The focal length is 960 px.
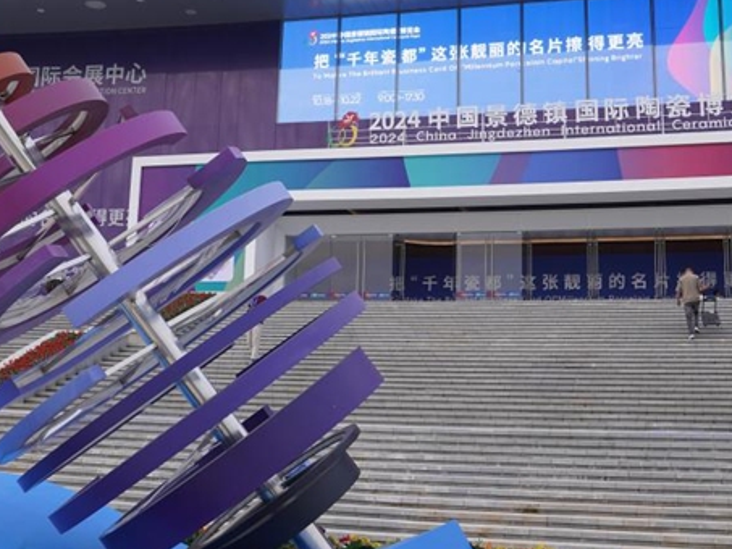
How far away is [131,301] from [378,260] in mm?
23528

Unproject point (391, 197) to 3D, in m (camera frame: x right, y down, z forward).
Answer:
(0.75, -2.22, 27.79)

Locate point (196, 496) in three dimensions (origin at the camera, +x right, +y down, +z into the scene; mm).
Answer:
(-950, 1245, 5353)

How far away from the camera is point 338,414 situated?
17.8 ft

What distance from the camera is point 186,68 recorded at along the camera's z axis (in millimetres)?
34517

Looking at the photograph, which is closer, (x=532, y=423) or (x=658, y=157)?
(x=532, y=423)

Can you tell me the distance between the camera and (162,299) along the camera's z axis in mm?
6608

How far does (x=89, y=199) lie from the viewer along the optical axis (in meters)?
33.3

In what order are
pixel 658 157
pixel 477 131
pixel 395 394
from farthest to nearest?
pixel 477 131, pixel 658 157, pixel 395 394

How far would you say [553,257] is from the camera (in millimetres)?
28430

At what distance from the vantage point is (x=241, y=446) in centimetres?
528

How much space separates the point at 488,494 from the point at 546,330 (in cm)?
924

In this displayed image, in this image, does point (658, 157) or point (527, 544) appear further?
point (658, 157)

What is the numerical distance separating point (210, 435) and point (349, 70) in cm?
2748

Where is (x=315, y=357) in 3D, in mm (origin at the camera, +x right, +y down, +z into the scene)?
(-1010, 1680, 19298)

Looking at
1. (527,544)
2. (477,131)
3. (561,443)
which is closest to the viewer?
(527,544)

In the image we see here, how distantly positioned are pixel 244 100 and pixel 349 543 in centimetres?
2794

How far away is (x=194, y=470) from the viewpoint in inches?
238

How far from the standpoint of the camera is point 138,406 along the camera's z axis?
5.85 meters

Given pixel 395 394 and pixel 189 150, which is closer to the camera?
pixel 395 394

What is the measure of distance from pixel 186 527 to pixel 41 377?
1.72m

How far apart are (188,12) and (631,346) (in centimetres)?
2134

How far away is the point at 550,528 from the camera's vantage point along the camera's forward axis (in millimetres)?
11151
